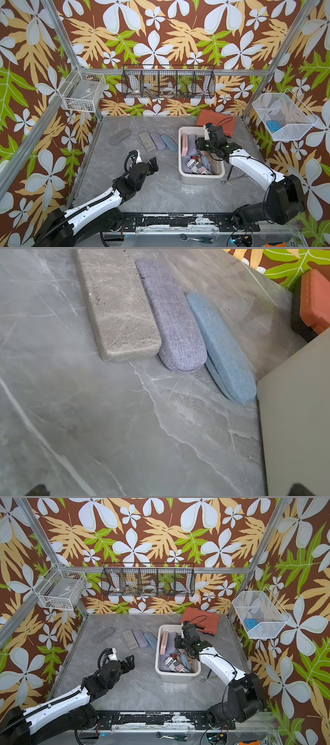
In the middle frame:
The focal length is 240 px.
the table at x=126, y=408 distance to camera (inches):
9.9
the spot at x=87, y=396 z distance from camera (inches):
9.3
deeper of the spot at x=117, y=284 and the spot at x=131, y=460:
spot at x=117, y=284
